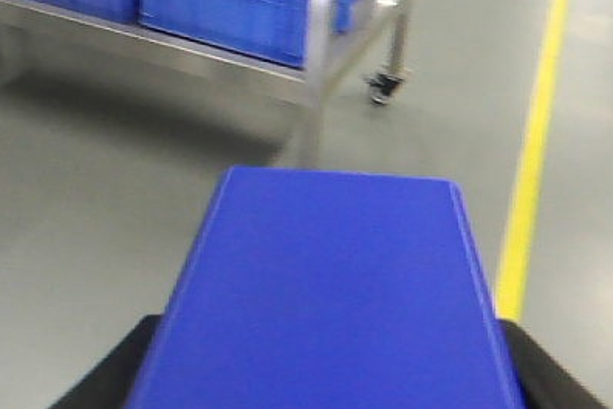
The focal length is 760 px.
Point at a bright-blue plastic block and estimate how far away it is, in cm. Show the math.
Pixel: (332, 330)
Endpoints: (140, 373), (514, 373)
Size in the image = 514 - 140 = 374 px
Physical size ≈ 4.5 cm
Depth = focal length · physical size / size in the image = 760 · 4.5 / 374 = 9.1 cm
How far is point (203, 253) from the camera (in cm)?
11.7
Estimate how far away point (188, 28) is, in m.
1.641
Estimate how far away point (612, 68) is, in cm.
271.2
